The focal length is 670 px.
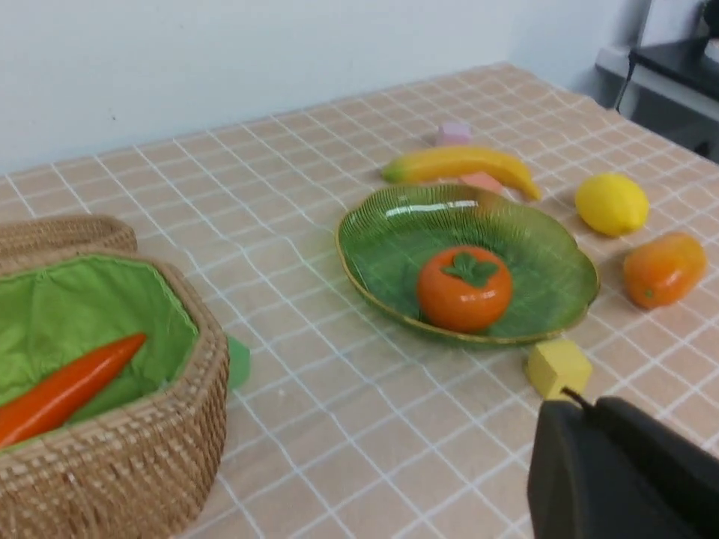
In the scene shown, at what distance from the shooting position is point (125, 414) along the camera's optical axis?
1.152 feet

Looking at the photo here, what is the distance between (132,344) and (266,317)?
159 millimetres

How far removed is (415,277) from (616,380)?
0.670 feet

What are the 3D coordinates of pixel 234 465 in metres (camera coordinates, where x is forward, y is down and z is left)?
(0.481, 0.141, 0.090)

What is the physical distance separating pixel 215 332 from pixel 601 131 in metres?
0.78

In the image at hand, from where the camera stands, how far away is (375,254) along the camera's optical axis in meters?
0.69

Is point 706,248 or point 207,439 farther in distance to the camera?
point 706,248

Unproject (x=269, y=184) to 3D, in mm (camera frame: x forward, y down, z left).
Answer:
(791, -100, 105)

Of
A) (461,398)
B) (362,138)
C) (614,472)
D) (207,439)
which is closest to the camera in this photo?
(614,472)

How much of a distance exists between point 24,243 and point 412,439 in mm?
375

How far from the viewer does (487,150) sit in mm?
822

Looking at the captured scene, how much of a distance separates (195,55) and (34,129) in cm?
20.9

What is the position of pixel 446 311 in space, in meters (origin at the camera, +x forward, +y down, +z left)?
(0.578, 0.035, -0.074)

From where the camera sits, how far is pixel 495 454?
522 millimetres

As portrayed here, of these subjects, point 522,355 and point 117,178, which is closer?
point 522,355

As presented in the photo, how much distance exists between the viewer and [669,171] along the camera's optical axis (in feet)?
3.07

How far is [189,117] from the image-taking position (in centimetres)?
86.6

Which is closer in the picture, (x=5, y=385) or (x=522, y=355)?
(x=5, y=385)

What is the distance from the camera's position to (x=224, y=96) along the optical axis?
0.89 m

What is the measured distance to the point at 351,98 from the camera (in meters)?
1.01

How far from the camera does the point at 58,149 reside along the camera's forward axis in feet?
2.53

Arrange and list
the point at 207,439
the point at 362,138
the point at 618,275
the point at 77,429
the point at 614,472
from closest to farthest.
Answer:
the point at 614,472 → the point at 77,429 → the point at 207,439 → the point at 618,275 → the point at 362,138

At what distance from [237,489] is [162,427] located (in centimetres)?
13.1
